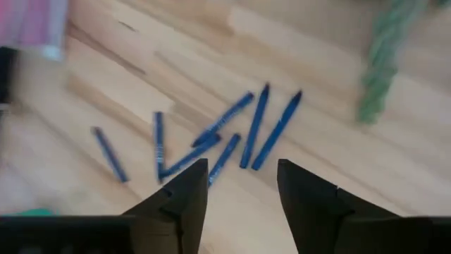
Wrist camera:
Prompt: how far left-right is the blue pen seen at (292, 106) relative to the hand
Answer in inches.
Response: 2 to the right

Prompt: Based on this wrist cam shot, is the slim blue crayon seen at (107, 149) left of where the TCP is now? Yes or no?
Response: Yes.

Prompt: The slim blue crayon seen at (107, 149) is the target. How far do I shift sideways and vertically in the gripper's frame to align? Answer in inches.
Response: 7 to the left; 3 down

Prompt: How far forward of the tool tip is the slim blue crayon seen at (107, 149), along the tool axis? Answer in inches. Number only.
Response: 7

